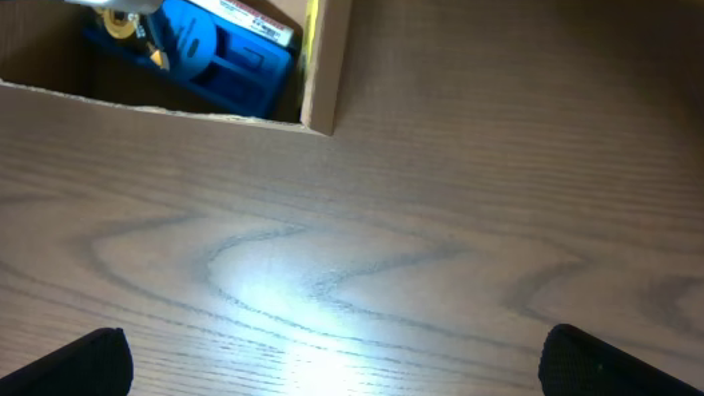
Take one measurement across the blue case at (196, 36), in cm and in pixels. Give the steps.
Physical span ≈ 5.1 cm
Endpoints: (174, 81), (209, 12)
Apparent span = √((209 − 174)² + (81 − 12)²) = 77 px
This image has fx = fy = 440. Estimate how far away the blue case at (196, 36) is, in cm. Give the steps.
Depth = focal length × physical span / apparent span = 440 × 5.1 / 77 = 29.1 cm
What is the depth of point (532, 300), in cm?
30.8
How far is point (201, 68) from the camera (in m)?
0.287
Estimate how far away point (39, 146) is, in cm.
33.6
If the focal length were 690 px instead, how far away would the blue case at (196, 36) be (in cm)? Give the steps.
Depth = focal length × physical span / apparent span = 690 × 5.1 / 77 = 45.7 cm
